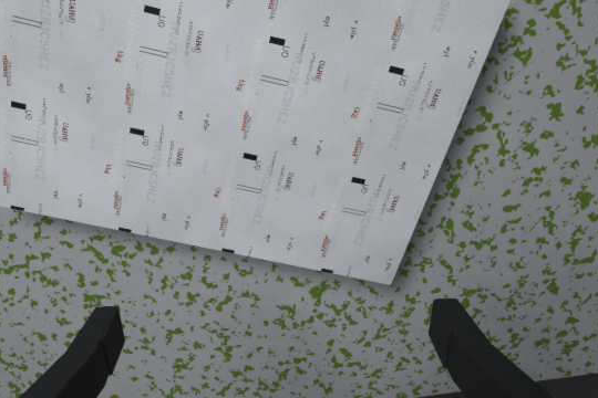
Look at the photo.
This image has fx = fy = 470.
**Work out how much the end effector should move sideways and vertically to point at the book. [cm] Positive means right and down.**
-2.1, -4.7

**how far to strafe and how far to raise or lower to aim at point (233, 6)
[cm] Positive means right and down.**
-1.6, -9.3

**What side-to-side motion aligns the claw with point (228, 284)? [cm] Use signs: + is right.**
-2.5

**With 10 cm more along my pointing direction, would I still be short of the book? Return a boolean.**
false

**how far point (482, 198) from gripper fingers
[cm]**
15.0

